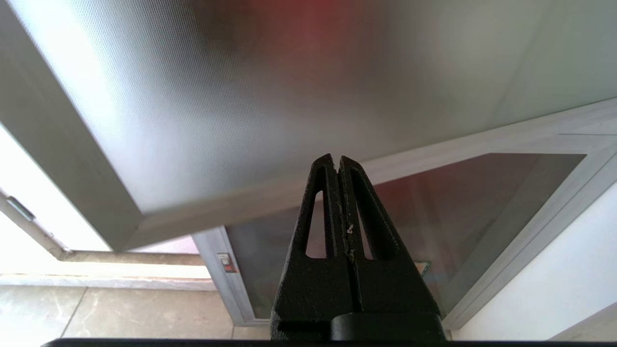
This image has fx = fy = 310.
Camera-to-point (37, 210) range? 92.9 centimeters
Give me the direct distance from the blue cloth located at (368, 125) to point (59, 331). Blue cloth not visible
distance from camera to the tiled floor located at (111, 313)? 112.9 centimeters
